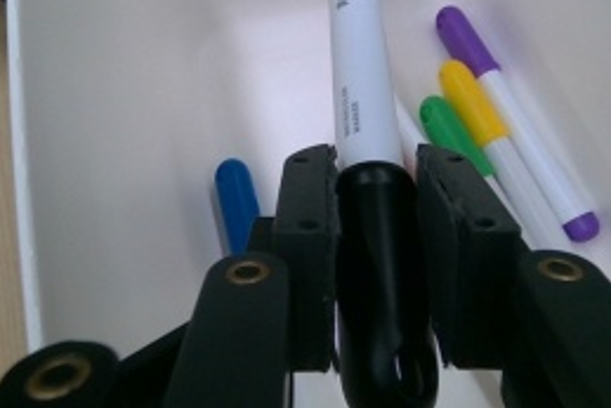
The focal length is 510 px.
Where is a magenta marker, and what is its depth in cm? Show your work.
Position in the image: (465, 48)
Edges: (442, 9), (590, 237)
Span in the image = √((590 − 442)² + (237 − 9)²) = 272 px
Real span ≈ 12.9 cm
Depth = focal length × real span ÷ span in the image = 510 × 12.9 ÷ 272 = 24.2 cm
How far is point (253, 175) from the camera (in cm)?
23.6
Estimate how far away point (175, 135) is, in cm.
22.2
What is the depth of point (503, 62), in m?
0.256
